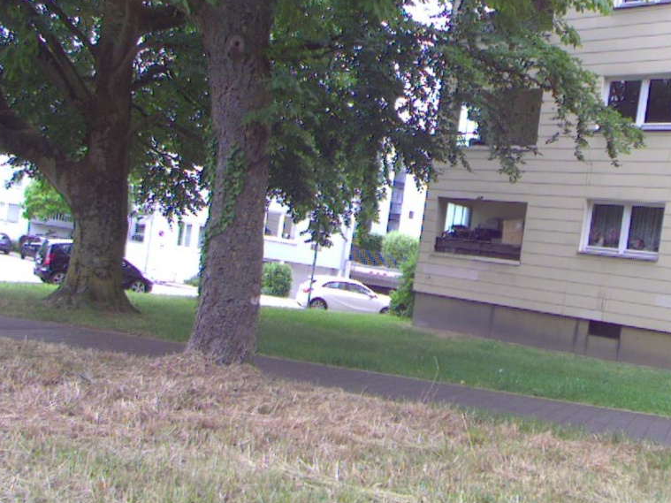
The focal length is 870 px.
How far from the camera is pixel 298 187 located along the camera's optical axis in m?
18.1

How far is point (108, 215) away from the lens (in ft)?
52.9

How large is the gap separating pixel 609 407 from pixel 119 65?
10.6 metres

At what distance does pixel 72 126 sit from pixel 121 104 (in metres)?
2.33

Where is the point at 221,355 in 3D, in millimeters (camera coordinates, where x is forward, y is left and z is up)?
(7999, 1013, -915)

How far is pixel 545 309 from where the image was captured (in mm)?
19460

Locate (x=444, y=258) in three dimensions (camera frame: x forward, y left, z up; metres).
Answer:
(21.95, -2.77, -0.17)

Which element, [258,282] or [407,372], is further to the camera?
[407,372]

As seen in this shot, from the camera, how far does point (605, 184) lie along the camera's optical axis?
18.7 metres

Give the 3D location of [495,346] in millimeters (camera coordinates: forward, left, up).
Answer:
(18110, -3394, -1951)

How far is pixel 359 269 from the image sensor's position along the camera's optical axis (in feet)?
161

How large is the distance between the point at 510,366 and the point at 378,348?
244 cm

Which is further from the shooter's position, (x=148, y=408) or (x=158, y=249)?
(x=158, y=249)

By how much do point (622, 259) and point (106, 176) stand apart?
10.5m

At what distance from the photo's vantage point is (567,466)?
5.89 meters

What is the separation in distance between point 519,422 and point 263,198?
3.11 metres

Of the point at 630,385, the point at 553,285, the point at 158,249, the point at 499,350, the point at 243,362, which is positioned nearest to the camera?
the point at 243,362

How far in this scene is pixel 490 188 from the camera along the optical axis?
21.1 meters

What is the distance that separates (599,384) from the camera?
12.7 m

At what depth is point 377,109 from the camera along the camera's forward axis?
13.5 m

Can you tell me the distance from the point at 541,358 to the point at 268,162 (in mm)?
10165

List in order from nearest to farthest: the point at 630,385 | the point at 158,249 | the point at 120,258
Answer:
the point at 630,385, the point at 120,258, the point at 158,249

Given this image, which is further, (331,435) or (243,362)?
(243,362)
